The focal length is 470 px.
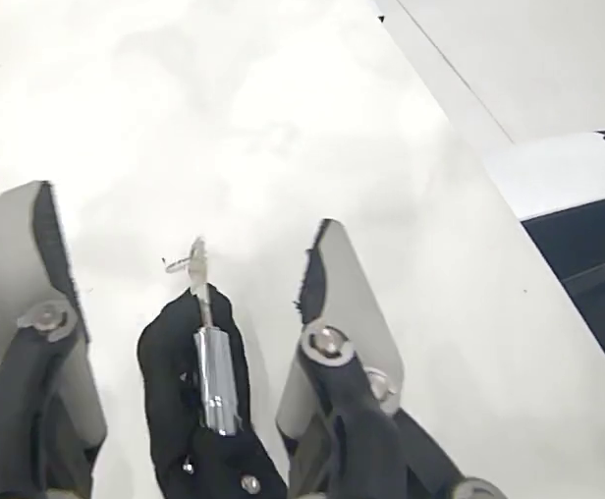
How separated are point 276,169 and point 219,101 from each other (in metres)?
0.08

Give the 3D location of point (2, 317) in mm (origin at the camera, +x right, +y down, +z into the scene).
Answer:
(-60, 14, 86)

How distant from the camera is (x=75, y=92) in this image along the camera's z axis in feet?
1.10

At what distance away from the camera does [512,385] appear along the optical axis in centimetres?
27.4

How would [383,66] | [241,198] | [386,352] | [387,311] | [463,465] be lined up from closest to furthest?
1. [386,352]
2. [463,465]
3. [387,311]
4. [241,198]
5. [383,66]

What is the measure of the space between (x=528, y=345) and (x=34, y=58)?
0.41 meters

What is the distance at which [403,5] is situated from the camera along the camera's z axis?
1.61 m

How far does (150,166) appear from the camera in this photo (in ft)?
1.02

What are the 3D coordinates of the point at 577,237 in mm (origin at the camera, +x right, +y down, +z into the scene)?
(367, -18, 726)

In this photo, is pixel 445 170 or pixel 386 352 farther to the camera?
pixel 445 170

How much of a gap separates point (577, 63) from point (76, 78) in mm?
1641

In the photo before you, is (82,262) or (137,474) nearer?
(137,474)

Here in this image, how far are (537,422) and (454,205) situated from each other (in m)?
0.14

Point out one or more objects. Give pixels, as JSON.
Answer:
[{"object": "small silver key", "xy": [198, 266]}, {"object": "black lock", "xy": [194, 386]}]

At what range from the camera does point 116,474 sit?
0.21 meters

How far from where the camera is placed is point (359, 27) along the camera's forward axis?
0.43 m

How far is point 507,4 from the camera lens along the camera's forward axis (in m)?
1.69

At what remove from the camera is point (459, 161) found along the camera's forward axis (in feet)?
1.18
